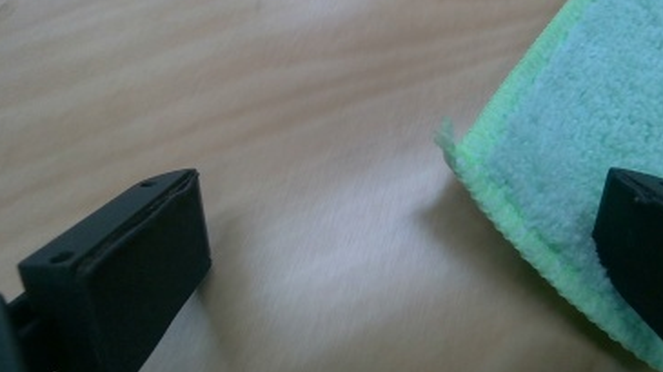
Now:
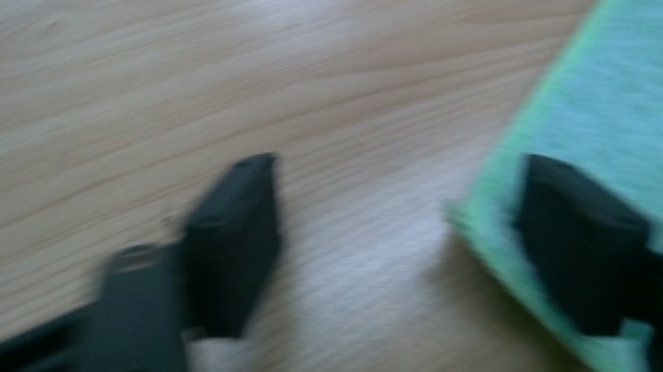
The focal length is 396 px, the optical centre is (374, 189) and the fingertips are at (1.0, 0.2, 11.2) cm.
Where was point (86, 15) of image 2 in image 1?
out of view
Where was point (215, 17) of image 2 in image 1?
out of view
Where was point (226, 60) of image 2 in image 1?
[186, 45]
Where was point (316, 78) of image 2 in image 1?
[281, 65]
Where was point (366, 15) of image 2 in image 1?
out of view
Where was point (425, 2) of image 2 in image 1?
out of view
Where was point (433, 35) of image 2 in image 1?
[412, 14]
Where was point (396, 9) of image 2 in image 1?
out of view
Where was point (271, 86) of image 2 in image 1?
[232, 74]
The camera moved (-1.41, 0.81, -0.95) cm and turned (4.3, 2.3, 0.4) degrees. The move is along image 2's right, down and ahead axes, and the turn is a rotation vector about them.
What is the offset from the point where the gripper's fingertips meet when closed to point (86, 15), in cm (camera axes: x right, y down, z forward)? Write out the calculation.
In image 1: out of view, so can't triangulate
Depth ≈ 14.2 cm
Right of the camera ≈ -10.5 cm
Down from the camera ≈ -6.3 cm
Offset = (right, down, depth) − fingertips = (-10.5, -6.3, 14.2) − (1.0, 0.2, 11.2) = (-11.5, -6.5, 3.0) cm
If I closed now, would that point be between the fingertips? no
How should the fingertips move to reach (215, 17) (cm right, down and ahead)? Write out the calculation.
In image 1: out of view, so can't triangulate
Depth ≈ 14.3 cm
Right of the camera = (x − centre x) × depth ÷ focal length = (215 − 374) × 14.3 ÷ 396 = -5.7 cm
Down from the camera = (y − centre y) × depth ÷ focal length = (17 − 189) × 14.3 ÷ 396 = -6.2 cm
Offset = (right, down, depth) − fingertips = (-5.7, -6.2, 14.3) − (1.0, 0.2, 11.2) = (-6.7, -6.4, 3.1) cm
If I closed now, would that point be between the fingertips? no
